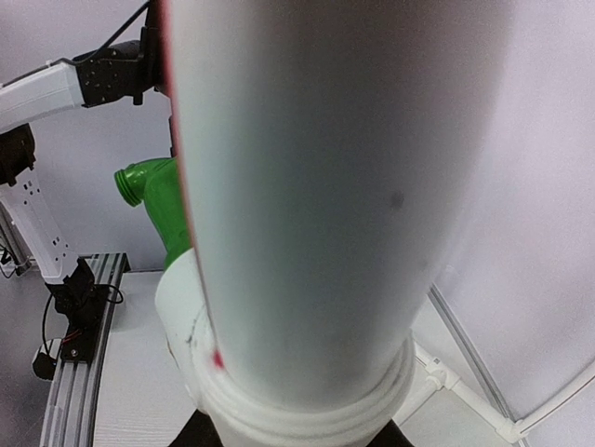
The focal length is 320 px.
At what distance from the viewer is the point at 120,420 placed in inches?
16.13

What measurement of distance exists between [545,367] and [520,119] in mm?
432

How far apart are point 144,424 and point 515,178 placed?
760 millimetres

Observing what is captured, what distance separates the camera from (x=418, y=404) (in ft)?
1.55

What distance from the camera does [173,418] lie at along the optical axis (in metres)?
0.43

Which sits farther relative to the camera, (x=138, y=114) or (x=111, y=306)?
(x=111, y=306)

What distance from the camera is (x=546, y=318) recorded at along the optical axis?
402 mm

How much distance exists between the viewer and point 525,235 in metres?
0.46

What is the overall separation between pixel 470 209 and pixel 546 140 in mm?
240

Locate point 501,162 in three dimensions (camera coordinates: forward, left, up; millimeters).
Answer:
(506, -395, 116)

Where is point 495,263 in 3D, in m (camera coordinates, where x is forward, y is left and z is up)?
(0.534, -0.399, -0.075)

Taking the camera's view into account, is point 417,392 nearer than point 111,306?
Yes

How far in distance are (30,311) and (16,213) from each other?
0.34 meters

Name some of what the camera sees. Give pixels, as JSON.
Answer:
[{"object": "white pipe", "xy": [307, 186]}, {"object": "green spout", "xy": [153, 200]}]

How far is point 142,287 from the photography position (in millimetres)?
660

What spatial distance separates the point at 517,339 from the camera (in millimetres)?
465

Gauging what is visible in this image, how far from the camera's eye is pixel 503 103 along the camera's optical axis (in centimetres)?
47.8

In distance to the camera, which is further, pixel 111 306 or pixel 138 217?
pixel 138 217
